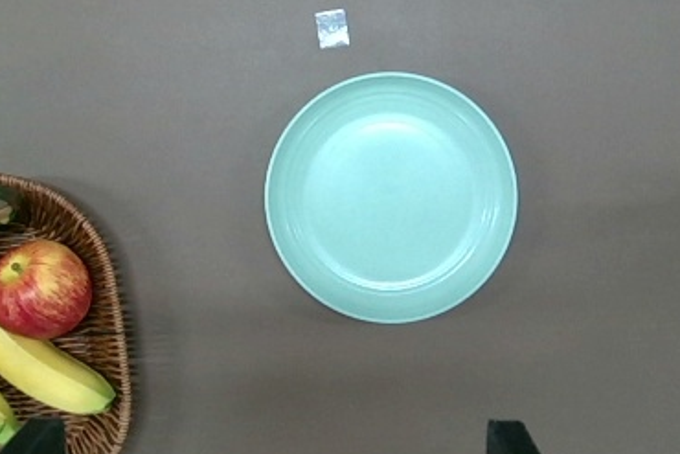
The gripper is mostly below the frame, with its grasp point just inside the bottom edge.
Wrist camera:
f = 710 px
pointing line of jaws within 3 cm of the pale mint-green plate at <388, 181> No
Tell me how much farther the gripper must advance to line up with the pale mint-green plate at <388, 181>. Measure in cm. Approx. 41.5 cm
